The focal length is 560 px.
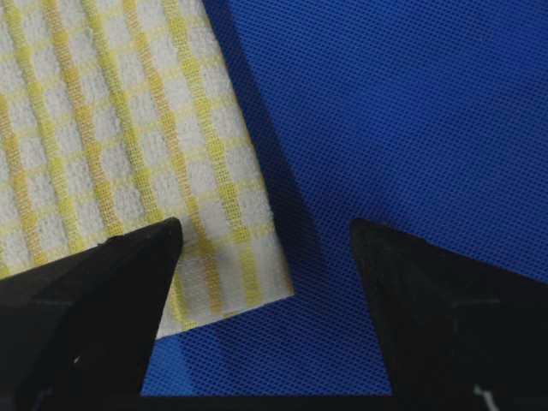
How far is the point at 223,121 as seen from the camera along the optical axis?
16.8 cm

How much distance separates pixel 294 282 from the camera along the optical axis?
17.3 centimetres

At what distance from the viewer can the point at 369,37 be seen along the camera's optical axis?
18.0cm

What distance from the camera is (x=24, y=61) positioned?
180 millimetres

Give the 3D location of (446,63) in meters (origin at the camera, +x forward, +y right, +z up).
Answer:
(0.177, 0.056, 0.048)

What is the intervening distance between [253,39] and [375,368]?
0.11 meters

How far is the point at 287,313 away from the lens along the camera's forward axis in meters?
0.17

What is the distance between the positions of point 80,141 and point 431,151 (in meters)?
0.11

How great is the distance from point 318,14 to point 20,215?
4.50 inches

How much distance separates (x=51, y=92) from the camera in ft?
0.58

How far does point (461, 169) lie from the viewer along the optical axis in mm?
172

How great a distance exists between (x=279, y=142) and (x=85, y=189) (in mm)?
63

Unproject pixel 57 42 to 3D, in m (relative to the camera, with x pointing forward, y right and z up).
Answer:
(0.179, -0.069, 0.055)

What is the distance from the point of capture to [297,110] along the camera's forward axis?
0.18m

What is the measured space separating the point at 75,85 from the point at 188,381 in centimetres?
10.0

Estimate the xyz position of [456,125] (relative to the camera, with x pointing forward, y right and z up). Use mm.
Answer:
(174, 58, 28)

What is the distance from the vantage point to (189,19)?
0.575ft

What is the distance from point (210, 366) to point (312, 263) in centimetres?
4.5
